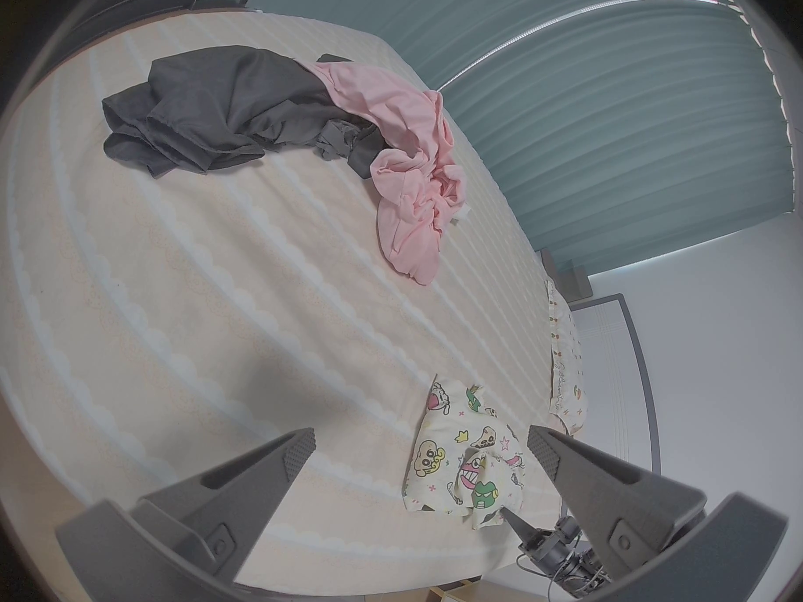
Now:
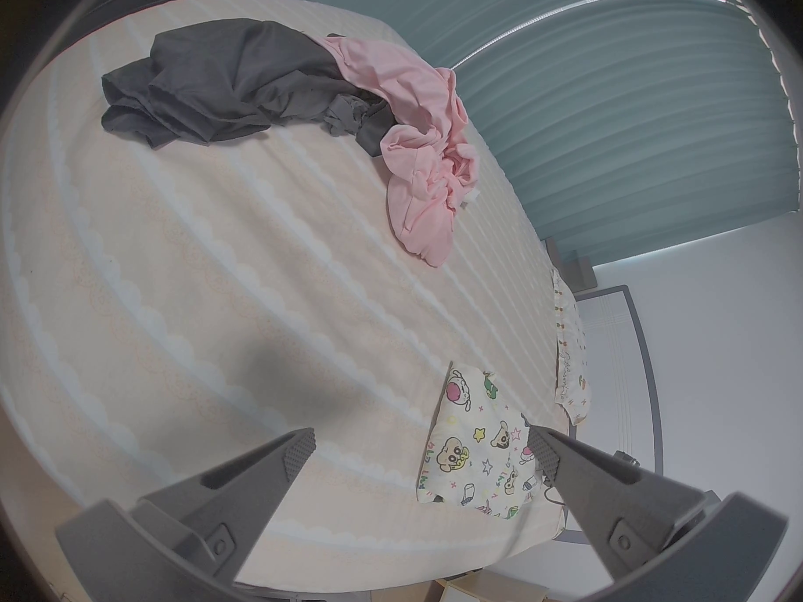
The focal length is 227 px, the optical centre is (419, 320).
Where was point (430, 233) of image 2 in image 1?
[417, 254]
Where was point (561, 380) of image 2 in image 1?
[555, 390]
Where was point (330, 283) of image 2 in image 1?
[321, 305]
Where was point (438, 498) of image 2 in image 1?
[426, 507]
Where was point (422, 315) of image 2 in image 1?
[410, 332]
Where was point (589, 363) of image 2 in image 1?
[585, 372]
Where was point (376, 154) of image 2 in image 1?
[367, 177]
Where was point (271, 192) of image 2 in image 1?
[265, 220]
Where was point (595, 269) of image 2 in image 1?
[590, 278]
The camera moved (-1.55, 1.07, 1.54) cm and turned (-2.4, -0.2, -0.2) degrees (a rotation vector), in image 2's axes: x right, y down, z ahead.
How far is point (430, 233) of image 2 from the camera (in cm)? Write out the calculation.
Same point in image 1: (417, 254)
Lens distortion: small
Corrected for the turn = (417, 254) rotated by (2.4, 0.2, 0.2) degrees = (418, 244)
Disparity in x = 418 − 430 = -12 px
Pixels from centre = 418 − 419 = -1 px
Depth = (focal length × move right − pixels from centre × move ahead) ÷ disparity = (227 × (-1.55) − (-1) × 1.54) ÷ (-12) = (-351.85 − (-1.54)) ÷ (-12) = -350.31 ÷ (-12) = 29.2 cm
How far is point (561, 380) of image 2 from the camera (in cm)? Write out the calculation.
Same point in image 1: (555, 390)
Lens distortion: too large to triangulate
Estimated depth ≈ 79.5 cm
